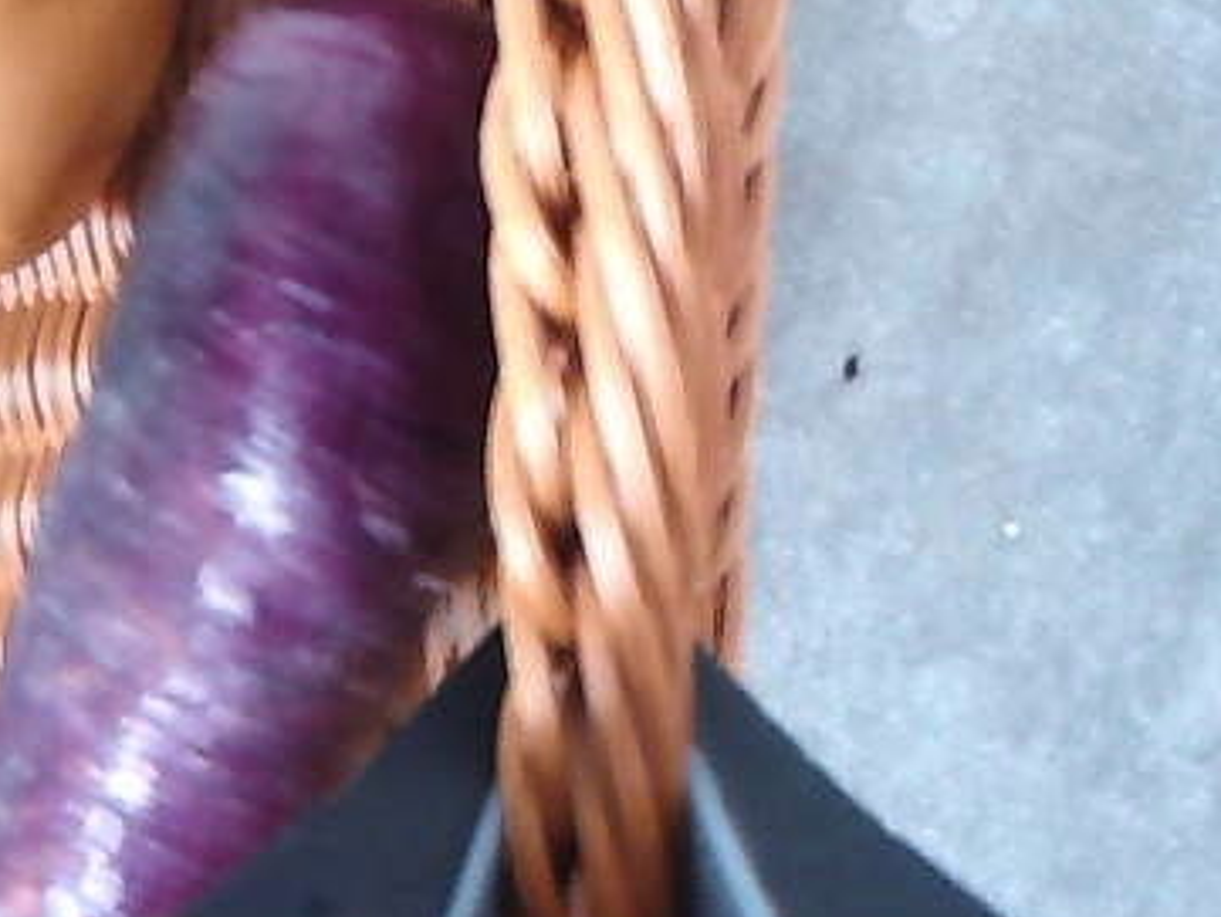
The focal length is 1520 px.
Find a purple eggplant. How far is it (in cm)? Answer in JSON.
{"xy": [268, 485], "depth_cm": 13.4}
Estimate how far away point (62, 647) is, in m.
0.14
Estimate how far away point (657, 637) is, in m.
0.10
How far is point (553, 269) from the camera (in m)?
0.10
